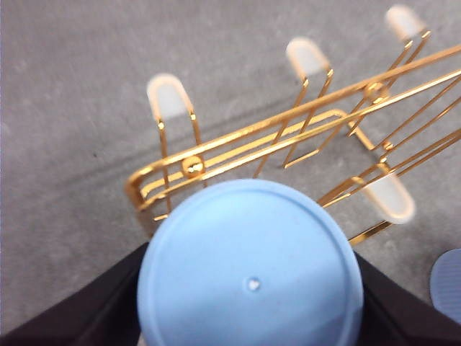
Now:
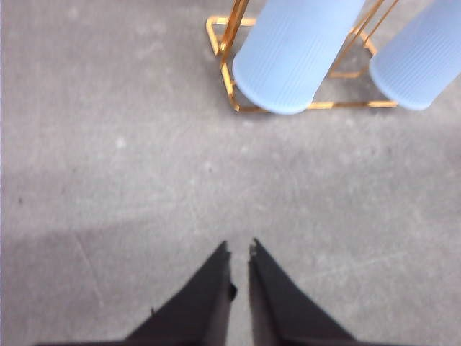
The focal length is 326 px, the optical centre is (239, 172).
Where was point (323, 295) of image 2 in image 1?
out of view
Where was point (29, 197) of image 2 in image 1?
out of view
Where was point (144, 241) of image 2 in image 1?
out of view
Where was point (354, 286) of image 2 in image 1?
out of view
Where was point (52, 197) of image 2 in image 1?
out of view
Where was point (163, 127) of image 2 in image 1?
out of view
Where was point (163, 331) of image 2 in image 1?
on the gripper
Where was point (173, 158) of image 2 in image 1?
out of view
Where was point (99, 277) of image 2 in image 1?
out of view
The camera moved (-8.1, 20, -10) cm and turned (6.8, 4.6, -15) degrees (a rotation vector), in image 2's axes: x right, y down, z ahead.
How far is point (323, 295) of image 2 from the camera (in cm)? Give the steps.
Same point in image 1: out of view, so can't triangulate
Depth by eye ~ 27.6 cm
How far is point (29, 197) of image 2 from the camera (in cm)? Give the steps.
Same point in image 1: out of view, so can't triangulate
Depth by eye ~ 24.3 cm
